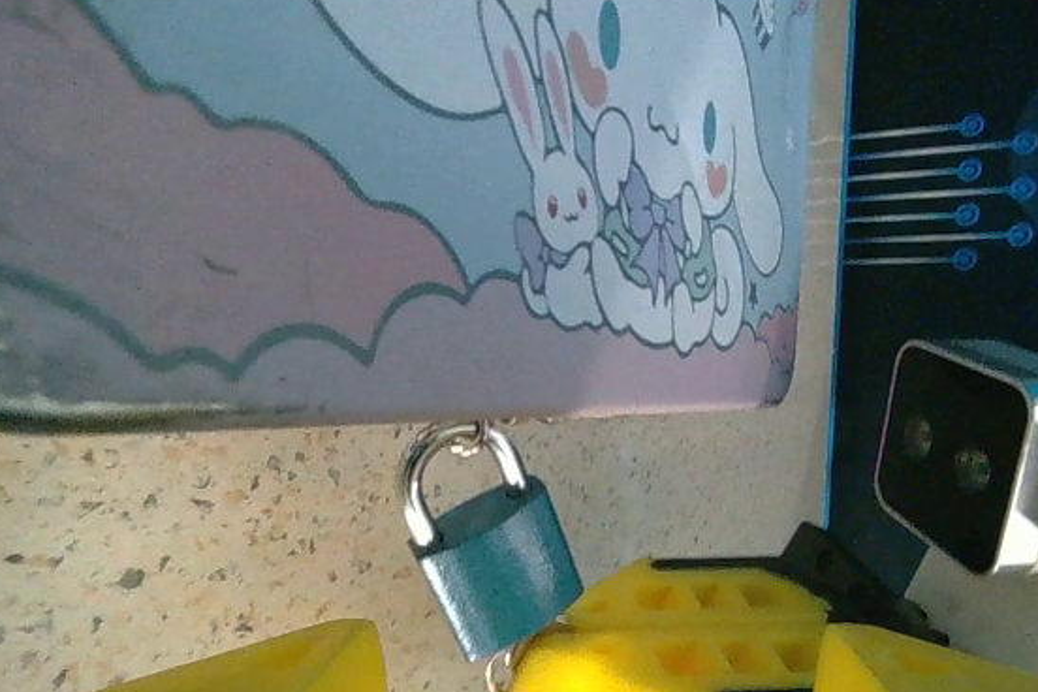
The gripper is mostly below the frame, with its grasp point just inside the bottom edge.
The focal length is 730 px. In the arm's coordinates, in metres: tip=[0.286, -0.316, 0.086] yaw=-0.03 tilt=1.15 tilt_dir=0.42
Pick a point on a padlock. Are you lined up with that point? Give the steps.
Padlock: pixel (495, 563)
Spot straight below the gripper: (217, 572)
Error right in the image: about 0.018 m
Error up in the image: about 0.004 m
Image right, in the arm's axes = (cos(yaw), sin(yaw)) = (cos(-0.03), sin(-0.03)) = (1.000, -0.030)
Image up, in the arm's axes = (-sin(yaw), cos(yaw)) = (0.030, 1.000)
Move = error right * image right + error up * image up = 0.018 * (1.000, -0.030) + 0.004 * (0.030, 1.000) = (0.018, 0.003) m
Goal = tip + move = (0.286, -0.316) + (0.018, 0.003) = (0.304, -0.313) m
Length of the move = sqrt(0.018^2 + 0.003^2) = 0.018 m
Lined up (within 0.02 m)? 0.018 < 0.02, so yes
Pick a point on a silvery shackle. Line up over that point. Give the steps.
Silvery shackle: pixel (444, 480)
Spot straight below the gripper: (217, 572)
Error right in the image: about 0.061 m
Error up in the image: about 0.006 m
Image right, in the arm's axes = (cos(yaw), sin(yaw)) = (cos(-0.03), sin(-0.03)) = (1.000, -0.030)
Image up, in the arm's axes = (-sin(yaw), cos(yaw)) = (0.030, 1.000)
Move = error right * image right + error up * image up = 0.061 * (1.000, -0.030) + 0.006 * (0.030, 1.000) = (0.061, 0.004) m
Goal = tip + move = (0.286, -0.316) + (0.061, 0.004) = (0.347, -0.312) m
Length of the move = sqrt(0.061^2 + 0.004^2) = 0.061 m
Already lined up (within 0.02 m)? 0.061 >= 0.02, so no
